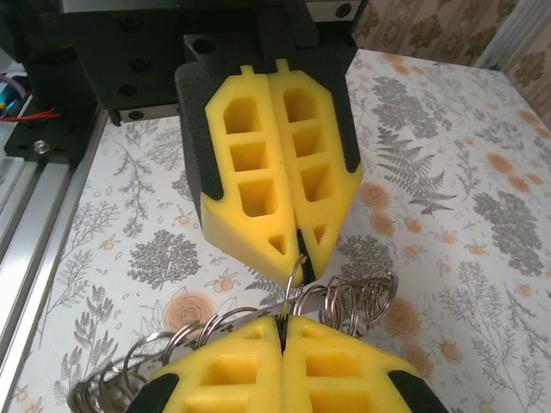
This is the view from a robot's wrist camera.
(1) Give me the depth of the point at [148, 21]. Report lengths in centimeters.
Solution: ~9.5 cm
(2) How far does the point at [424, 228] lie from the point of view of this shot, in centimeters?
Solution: ~39.1 cm
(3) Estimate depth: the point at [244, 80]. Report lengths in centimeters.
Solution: ~9.7 cm
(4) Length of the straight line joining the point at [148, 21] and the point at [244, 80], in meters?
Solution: ~0.032 m
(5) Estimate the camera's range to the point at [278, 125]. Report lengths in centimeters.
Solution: ~9.8 cm
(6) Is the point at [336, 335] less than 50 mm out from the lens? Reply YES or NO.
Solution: NO
